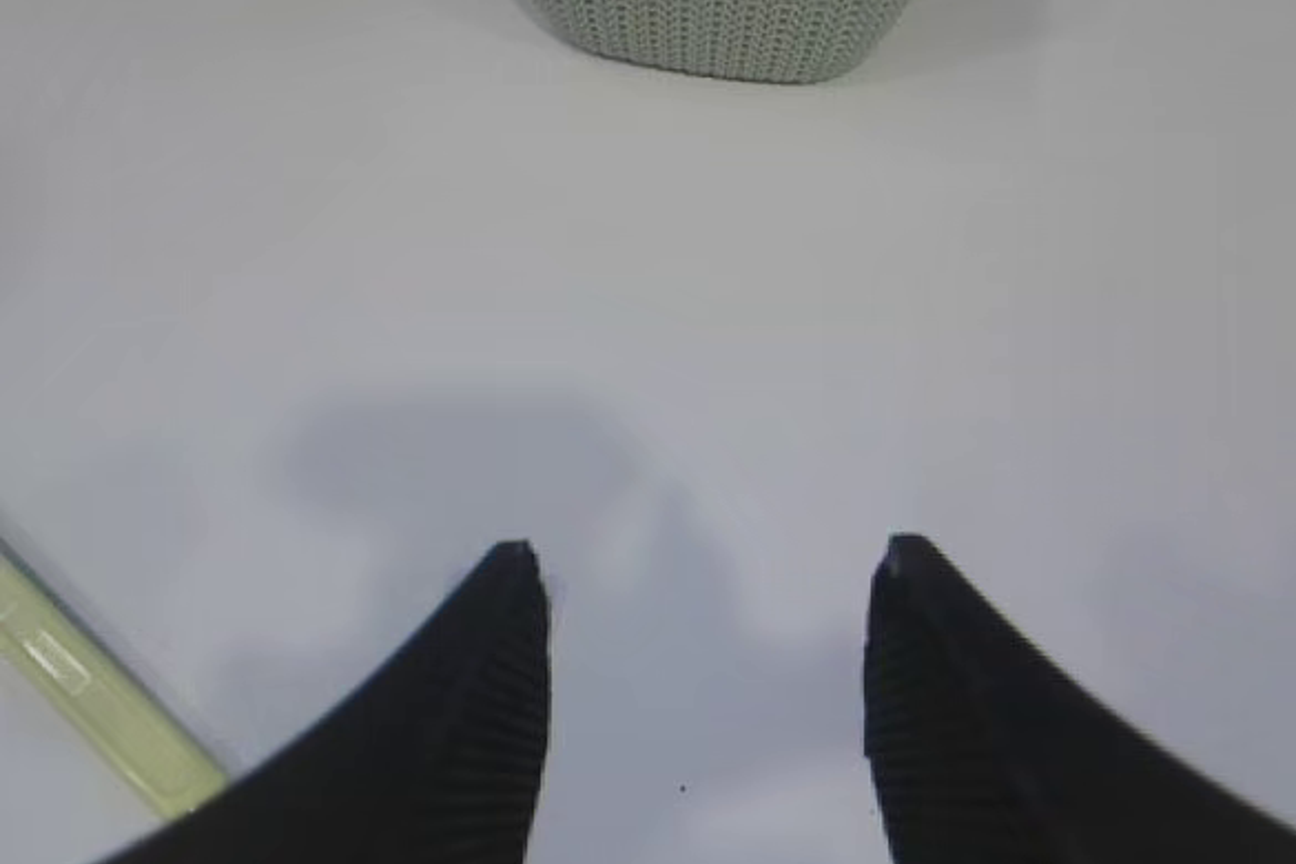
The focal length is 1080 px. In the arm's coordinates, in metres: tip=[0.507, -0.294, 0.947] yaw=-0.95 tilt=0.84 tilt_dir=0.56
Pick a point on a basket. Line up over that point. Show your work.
Basket: pixel (785, 5)
Where the gripper would land: (648, 708)
Offset right in the image ≈ 0.039 m
Offset up in the image ≈ 0.206 m
Image right, in the arm's axes = (cos(yaw), sin(yaw)) = (cos(-0.95), sin(-0.95)) = (0.582, -0.813)
Image up, in the arm's axes = (-sin(yaw), cos(yaw)) = (0.813, 0.582)
Move = offset right × image right + offset up × image up = 0.039 × (0.582, -0.813) + 0.206 × (0.813, 0.582) = (0.190, 0.088) m
Goal = tip + move = (0.507, -0.294) + (0.190, 0.088) = (0.697, -0.206) m
Distance to move = √(0.190² + 0.088²) = 0.209 m
Lined up already (within 0.02 m)? 0.209 ≥ 0.02, so no
